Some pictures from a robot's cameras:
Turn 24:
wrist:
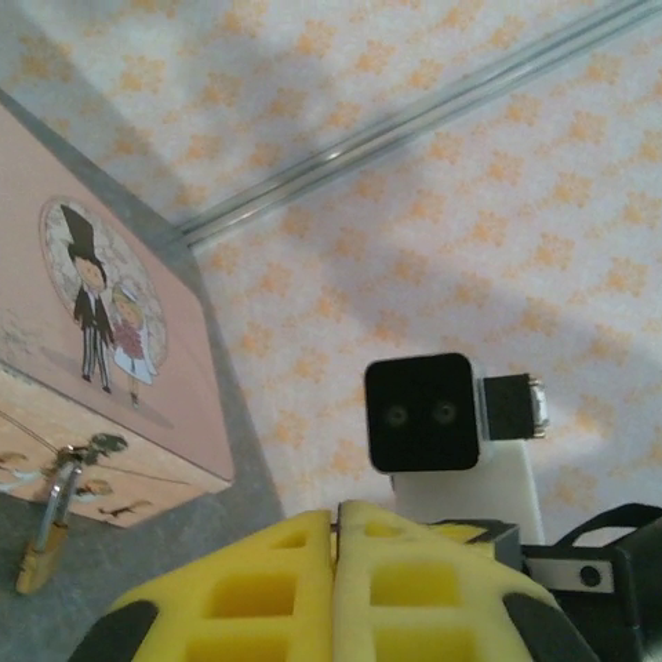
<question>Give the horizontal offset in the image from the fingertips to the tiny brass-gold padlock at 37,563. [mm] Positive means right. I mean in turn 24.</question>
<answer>-155</answer>
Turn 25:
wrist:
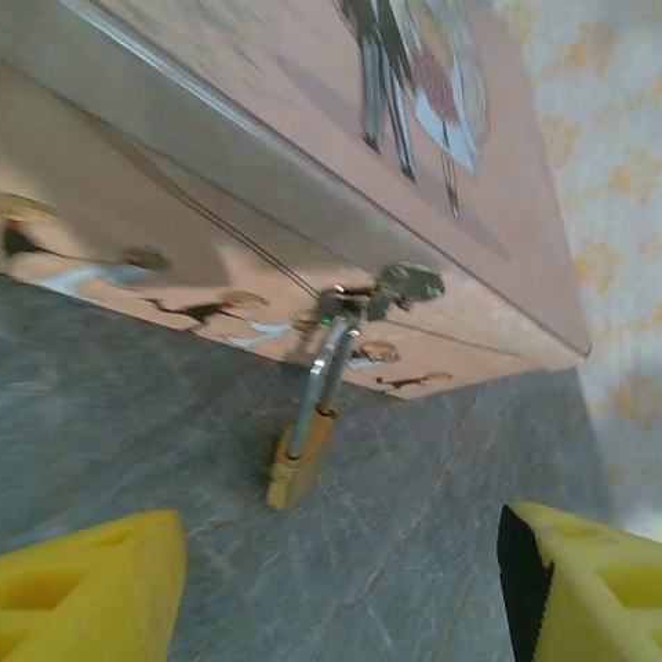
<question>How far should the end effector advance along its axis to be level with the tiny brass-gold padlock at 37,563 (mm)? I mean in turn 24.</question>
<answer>123</answer>
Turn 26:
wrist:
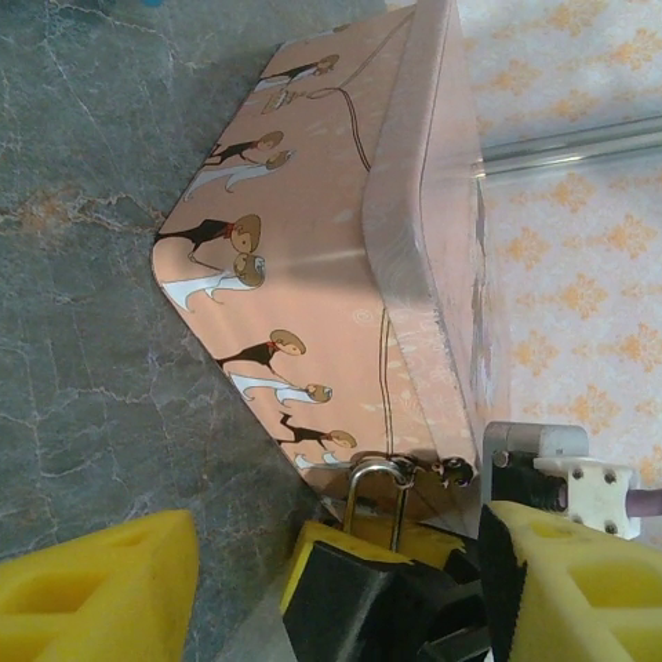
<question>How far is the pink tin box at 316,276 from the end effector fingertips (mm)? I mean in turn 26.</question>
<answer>73</answer>
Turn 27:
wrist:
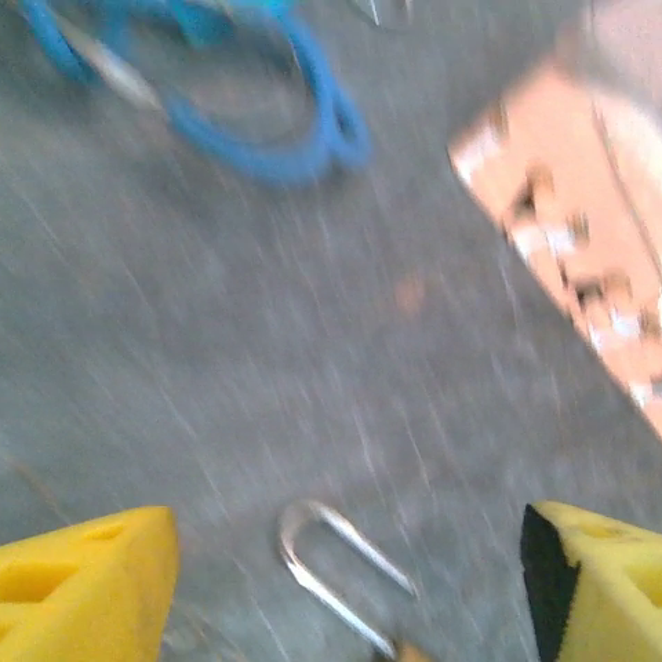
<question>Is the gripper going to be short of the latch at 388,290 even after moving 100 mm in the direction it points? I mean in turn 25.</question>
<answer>no</answer>
